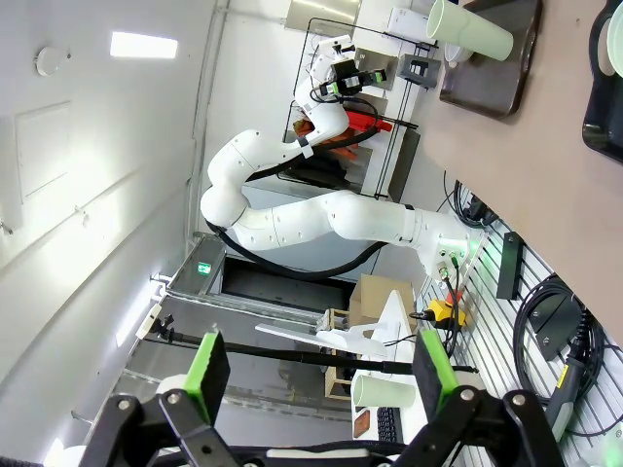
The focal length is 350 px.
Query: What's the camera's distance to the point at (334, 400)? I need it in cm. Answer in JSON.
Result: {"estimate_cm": 298.7}
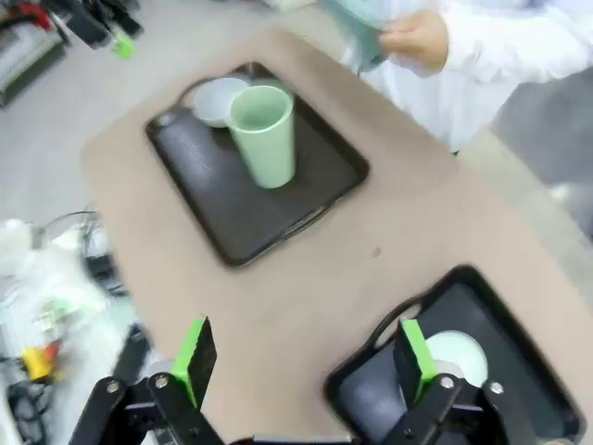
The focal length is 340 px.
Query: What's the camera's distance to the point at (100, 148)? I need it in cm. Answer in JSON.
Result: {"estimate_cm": 64.0}
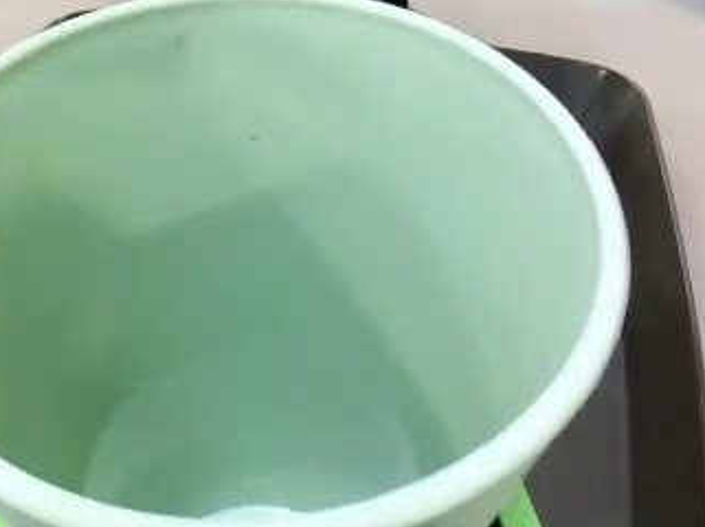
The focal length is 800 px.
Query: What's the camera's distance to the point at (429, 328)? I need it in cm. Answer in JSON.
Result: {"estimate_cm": 13.0}
